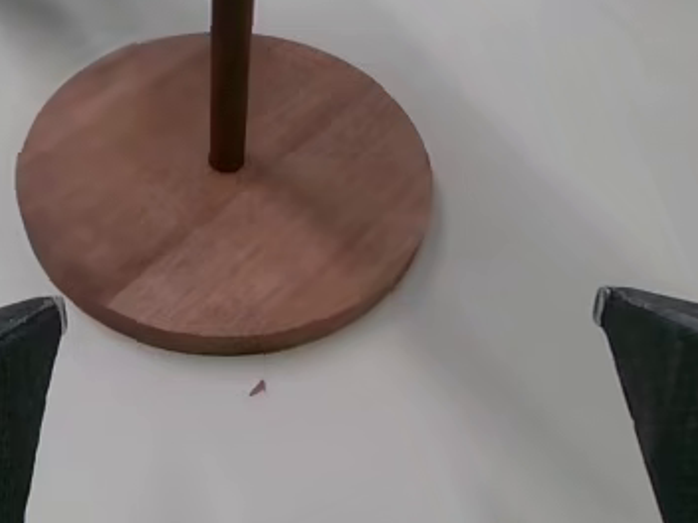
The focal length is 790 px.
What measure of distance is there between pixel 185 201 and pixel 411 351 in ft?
0.281

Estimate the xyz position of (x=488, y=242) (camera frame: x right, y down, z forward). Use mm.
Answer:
(46, -6, 270)

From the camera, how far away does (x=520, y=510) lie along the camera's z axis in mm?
214

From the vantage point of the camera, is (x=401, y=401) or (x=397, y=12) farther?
(x=397, y=12)

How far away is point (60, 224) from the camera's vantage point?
236 millimetres

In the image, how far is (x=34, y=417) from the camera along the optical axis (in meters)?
0.089

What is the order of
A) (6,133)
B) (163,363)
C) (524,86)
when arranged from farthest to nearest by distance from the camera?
(524,86)
(6,133)
(163,363)

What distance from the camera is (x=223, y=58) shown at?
21.9 centimetres

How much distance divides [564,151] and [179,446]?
18.3cm

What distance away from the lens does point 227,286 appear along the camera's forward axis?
0.765 ft

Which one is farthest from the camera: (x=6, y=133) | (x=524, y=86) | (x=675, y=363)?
(x=524, y=86)

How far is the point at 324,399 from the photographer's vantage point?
0.742 feet

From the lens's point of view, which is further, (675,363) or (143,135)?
(143,135)

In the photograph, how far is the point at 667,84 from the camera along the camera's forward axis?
34.3 centimetres

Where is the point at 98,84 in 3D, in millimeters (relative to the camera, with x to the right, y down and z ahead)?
(-91, -65, 275)

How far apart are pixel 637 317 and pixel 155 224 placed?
0.178 meters

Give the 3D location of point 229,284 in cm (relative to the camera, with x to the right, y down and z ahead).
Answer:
(-3.6, 0.7, 23.4)

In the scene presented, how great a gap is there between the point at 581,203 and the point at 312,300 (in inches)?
4.42

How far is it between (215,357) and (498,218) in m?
0.112

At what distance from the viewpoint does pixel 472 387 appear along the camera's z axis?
0.774ft

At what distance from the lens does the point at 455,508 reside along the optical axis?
21.2cm

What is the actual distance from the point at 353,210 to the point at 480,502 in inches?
3.85
